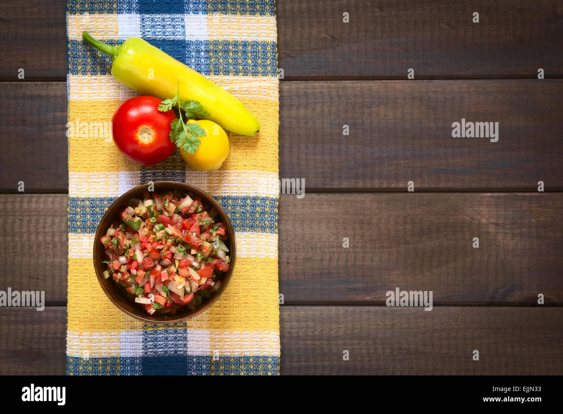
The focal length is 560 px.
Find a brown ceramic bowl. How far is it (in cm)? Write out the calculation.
Location: (118, 292)
Edge pixels: (121, 311), (195, 187)
Span in the image = √((195 − 121)² + (311 − 187)²) = 144 px
Actual span ≈ 12.8 cm
Depth = focal length × actual span / span in the image = 560 × 12.8 / 144 = 49.8 cm
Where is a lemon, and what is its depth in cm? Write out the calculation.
Location: (208, 147)
Edge pixels: (200, 170), (217, 124)
Span in the image = √((217 − 200)² + (170 − 124)²) = 49 px
Actual span ≈ 4.5 cm
Depth = focal length × actual span / span in the image = 560 × 4.5 / 49 = 51.4 cm
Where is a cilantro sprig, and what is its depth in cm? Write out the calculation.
Location: (183, 128)
Edge pixels: (178, 82), (193, 153)
Span in the image = √((193 − 178)² + (153 − 82)²) = 73 px
Actual span ≈ 6.5 cm
Depth = focal length × actual span / span in the image = 560 × 6.5 / 73 = 49.9 cm
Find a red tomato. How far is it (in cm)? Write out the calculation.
Location: (143, 130)
Edge pixels: (129, 99), (157, 163)
Span in the image = √((157 − 129)² + (163 − 99)²) = 70 px
Actual span ≈ 6.3 cm
Depth = focal length × actual span / span in the image = 560 × 6.3 / 70 = 50.4 cm
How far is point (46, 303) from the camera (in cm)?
55.7
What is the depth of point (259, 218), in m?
0.555
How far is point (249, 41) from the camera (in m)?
0.560
